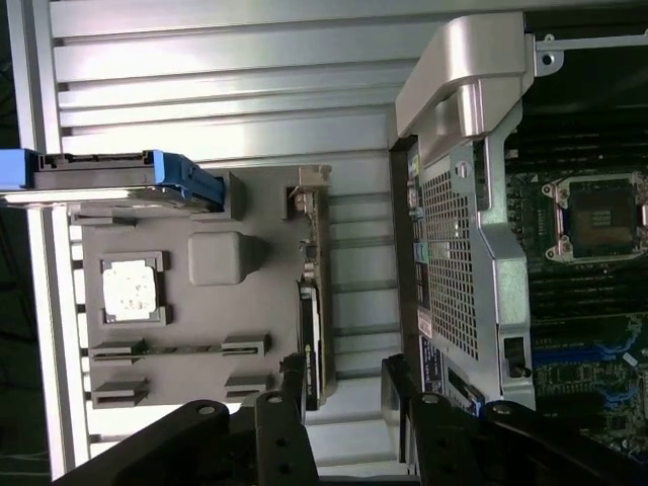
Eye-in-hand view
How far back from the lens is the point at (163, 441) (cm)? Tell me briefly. Measured from the camera, the point at (163, 441) is 8.4 cm away.
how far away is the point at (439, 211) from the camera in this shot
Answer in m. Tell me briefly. The camera sees the point at (439, 211) at a depth of 0.268 m.
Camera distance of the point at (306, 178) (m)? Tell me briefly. The point at (306, 178) lies at roughly 0.231 m from the camera.
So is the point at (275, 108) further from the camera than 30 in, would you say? no
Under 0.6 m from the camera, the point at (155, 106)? yes
